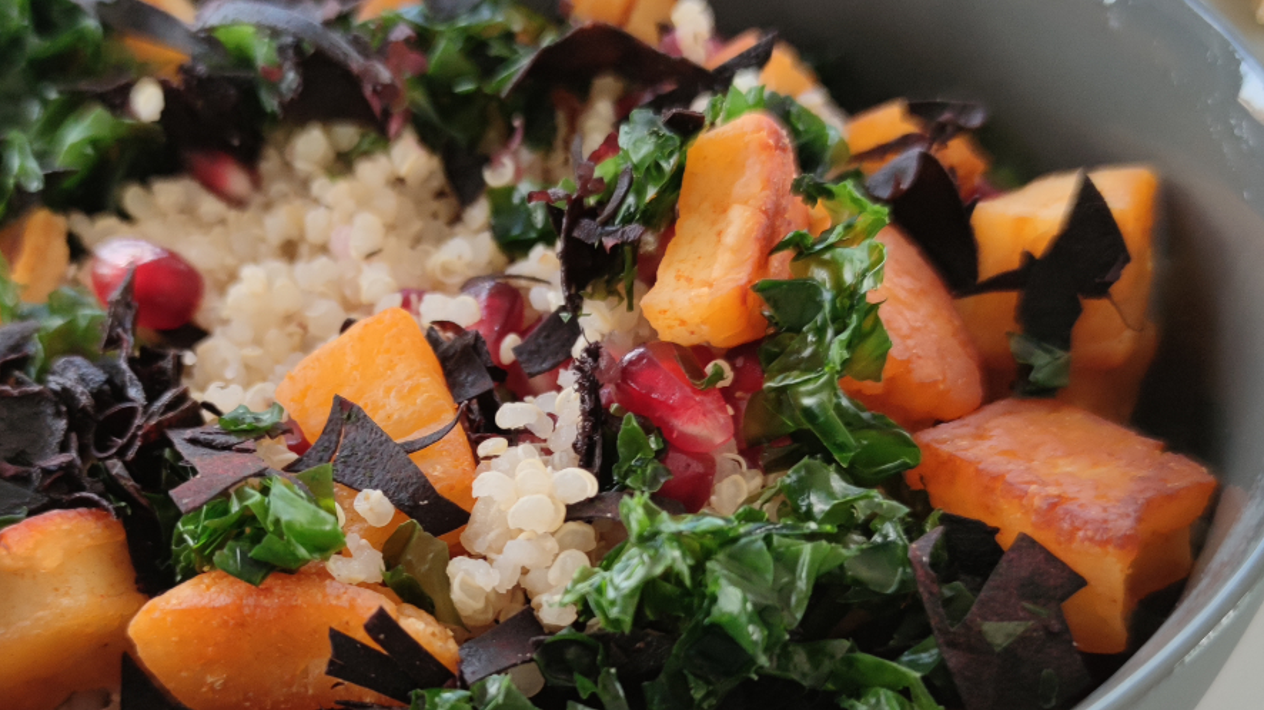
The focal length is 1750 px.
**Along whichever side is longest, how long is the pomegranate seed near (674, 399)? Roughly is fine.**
1 cm

